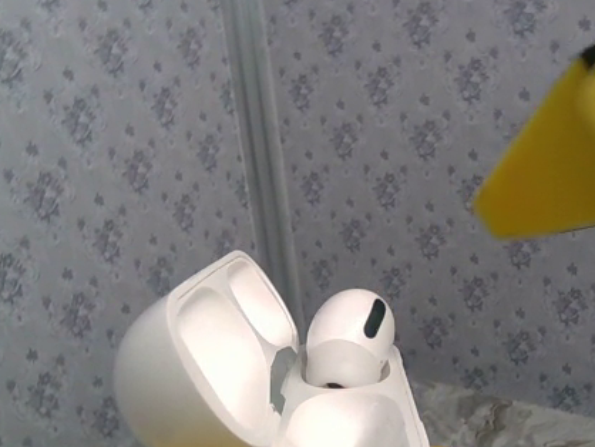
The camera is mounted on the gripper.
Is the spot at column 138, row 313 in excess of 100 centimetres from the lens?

No

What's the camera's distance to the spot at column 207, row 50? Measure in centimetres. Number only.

73.3

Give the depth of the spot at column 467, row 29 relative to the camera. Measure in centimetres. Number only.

63.1

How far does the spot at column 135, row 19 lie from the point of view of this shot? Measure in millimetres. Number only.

643

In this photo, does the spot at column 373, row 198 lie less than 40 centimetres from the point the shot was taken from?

No

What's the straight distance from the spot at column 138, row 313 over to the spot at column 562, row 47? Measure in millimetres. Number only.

555

